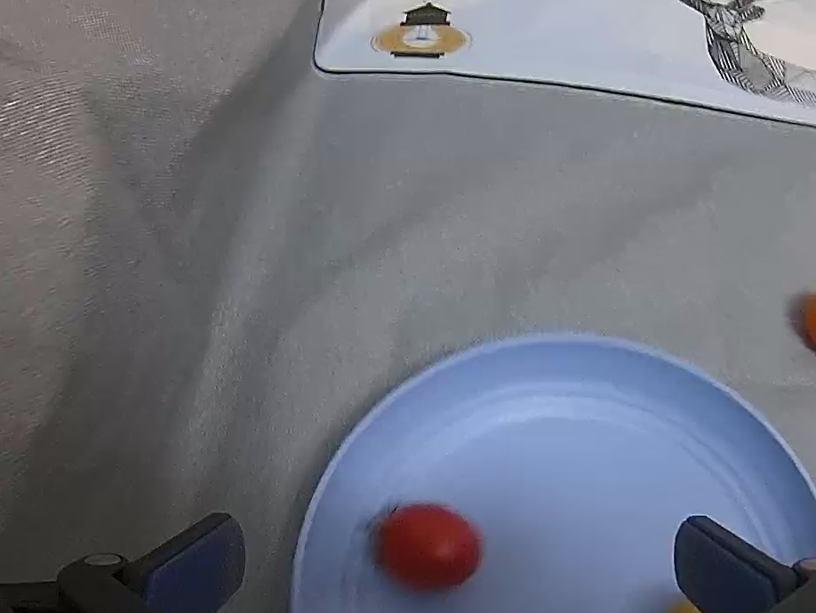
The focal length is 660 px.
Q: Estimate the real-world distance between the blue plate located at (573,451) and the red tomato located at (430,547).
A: Estimated: 0.072 m.
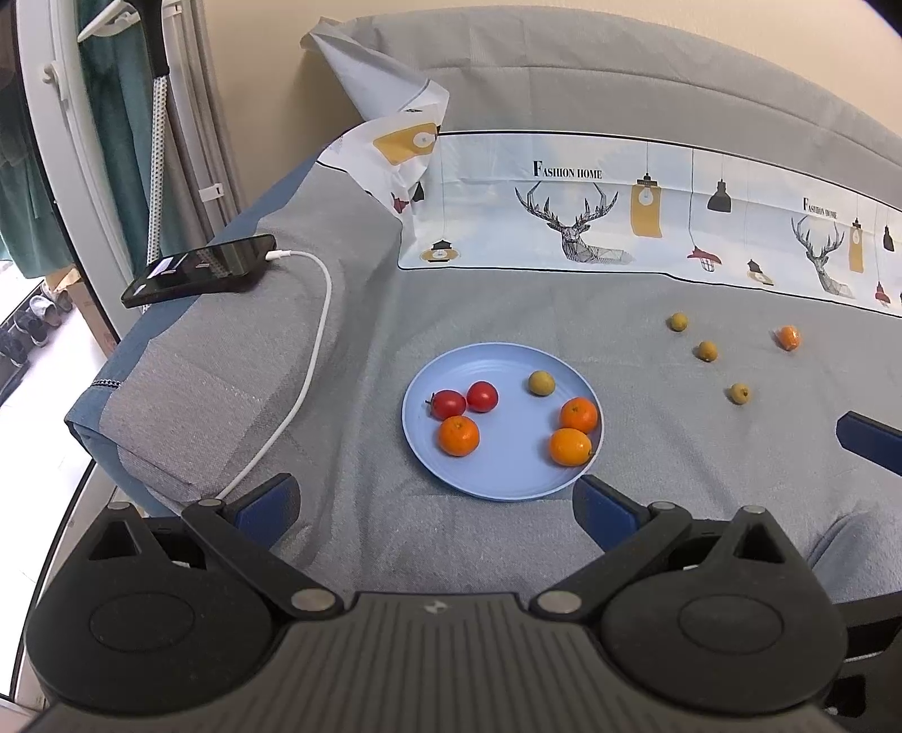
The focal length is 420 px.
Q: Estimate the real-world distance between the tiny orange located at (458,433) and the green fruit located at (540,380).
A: Estimated: 0.114 m.
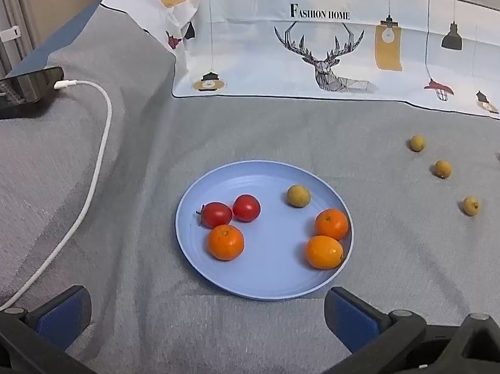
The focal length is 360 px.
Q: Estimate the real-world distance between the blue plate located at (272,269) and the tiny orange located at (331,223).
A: Estimated: 0.082 m.
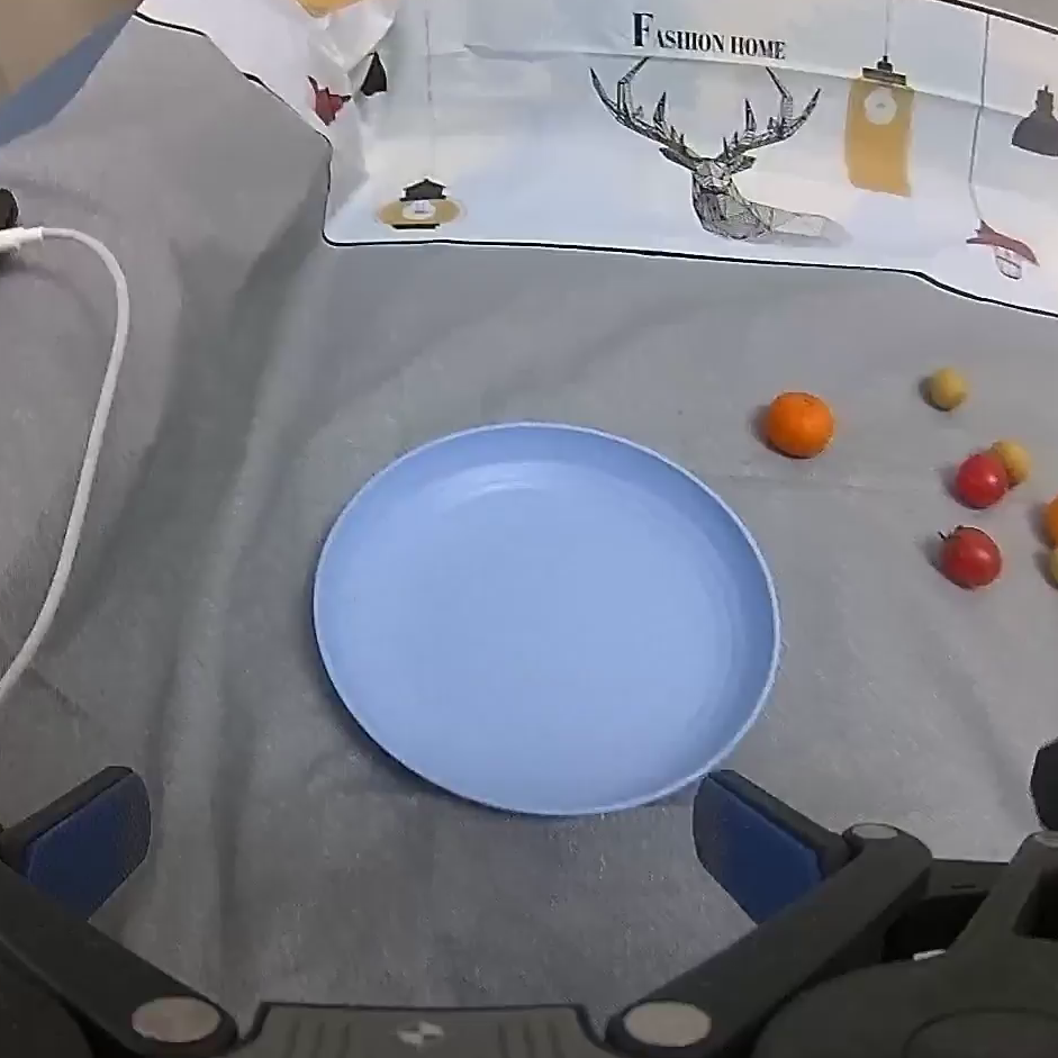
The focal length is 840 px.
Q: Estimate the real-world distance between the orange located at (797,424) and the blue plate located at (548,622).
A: Estimated: 0.189 m.
